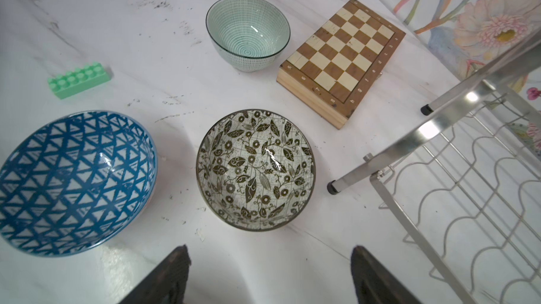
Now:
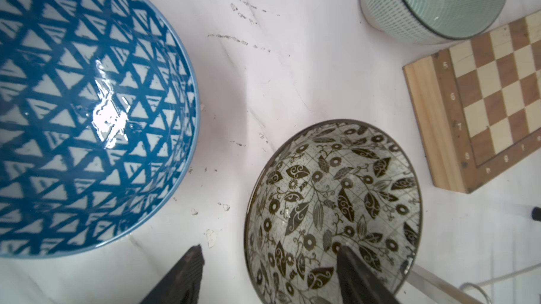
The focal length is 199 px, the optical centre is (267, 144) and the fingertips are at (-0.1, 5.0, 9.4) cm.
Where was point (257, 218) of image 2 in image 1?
[218, 195]
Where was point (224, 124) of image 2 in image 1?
[181, 161]
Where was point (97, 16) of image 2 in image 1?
[93, 134]
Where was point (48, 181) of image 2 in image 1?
[85, 232]
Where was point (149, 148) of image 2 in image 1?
[139, 190]
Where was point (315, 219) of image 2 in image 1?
[264, 185]
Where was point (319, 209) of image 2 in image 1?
[264, 177]
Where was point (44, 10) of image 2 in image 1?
[68, 143]
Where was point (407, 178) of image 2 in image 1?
[286, 123]
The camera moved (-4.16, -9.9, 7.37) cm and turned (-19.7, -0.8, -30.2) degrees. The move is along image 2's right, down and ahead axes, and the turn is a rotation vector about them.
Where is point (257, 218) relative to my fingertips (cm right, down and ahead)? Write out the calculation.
In image 1: (218, 195)
Lens distortion: small
Corrected for the turn = (218, 195) rotated by (19.7, 0.8, 30.2) degrees = (220, 98)
Shift in y = 98 - 218 = -120 px
Pixels from centre = 98 - 144 = -46 px
Depth = (focal length * move down - pixels from centre * move ahead) / shift = (199 * (-9.9) - (-46) * 7.37) / (-120) = (-1970.1 - (-339.02)) / (-120) = -1631.08 / (-120) = 13.6 cm
Right of the camera ≈ -0.7 cm
Down from the camera ≈ 4.7 cm
Offset = (right, down, depth) - fingertips = (-0.7, 4.7, 13.6) - (-0.1, 5.0, 9.4) = (-0.6, -0.3, 4.2) cm
Is that point where the fingertips would close? no
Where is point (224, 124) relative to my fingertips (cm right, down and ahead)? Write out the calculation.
In image 1: (181, 161)
Lens distortion: small
Corrected for the turn = (181, 161) rotated by (19.7, 0.8, 30.2) degrees = (200, 46)
Shift in y = 46 - 124 = -78 px
Pixels from centre = 46 - 144 = -98 px
Depth = (focal length * move down - pixels from centre * move ahead) / shift = (199 * (-9.9) - (-98) * 7.37) / (-78) = (-1970.1 - (-722.26)) / (-78) = -1247.84 / (-78) = 16.0 cm
Right of the camera = (x - centre x) * depth / focal length = (224 - 267) * 16.0 / 199 = -3.5 cm
Down from the camera = (y - centre y) * depth / focal length = (124 - 144) * 16.0 / 199 = -1.6 cm
Offset = (right, down, depth) - fingertips = (-3.5, -1.6, 16.0) - (-0.1, 5.0, 9.4) = (-3.4, -6.6, 6.6) cm
Is that point where the fingertips would close? no
